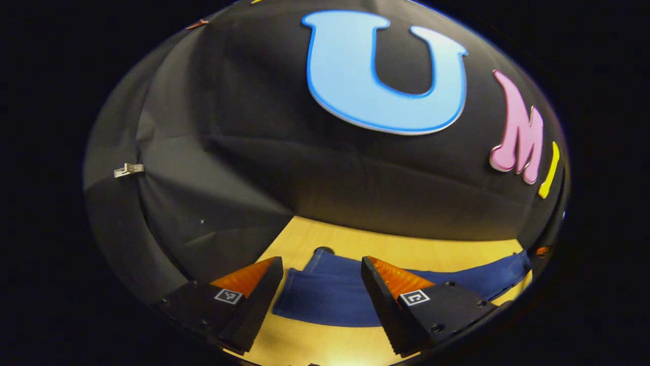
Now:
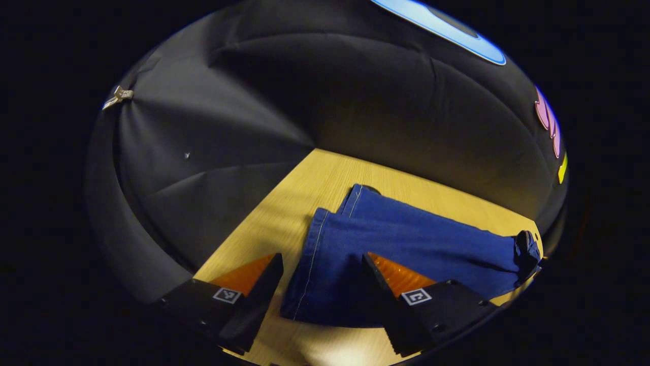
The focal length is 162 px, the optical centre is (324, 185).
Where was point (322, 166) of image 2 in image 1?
[300, 230]
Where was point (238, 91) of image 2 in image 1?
[230, 174]
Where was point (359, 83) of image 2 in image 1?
[315, 176]
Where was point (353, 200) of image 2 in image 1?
[315, 260]
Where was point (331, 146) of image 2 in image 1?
[305, 214]
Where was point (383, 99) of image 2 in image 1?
[334, 186]
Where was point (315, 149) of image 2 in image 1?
[294, 217]
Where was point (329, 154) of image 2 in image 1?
[305, 220]
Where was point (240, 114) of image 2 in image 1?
[234, 192]
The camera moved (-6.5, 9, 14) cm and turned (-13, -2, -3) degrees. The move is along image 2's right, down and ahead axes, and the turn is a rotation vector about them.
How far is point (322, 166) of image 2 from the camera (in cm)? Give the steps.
In image 1: (300, 230)
Lens distortion: too large to triangulate
Estimated depth ≈ 34.9 cm
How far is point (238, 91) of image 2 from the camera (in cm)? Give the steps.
In image 1: (230, 174)
Lens distortion: too large to triangulate
Estimated depth ≈ 26.1 cm
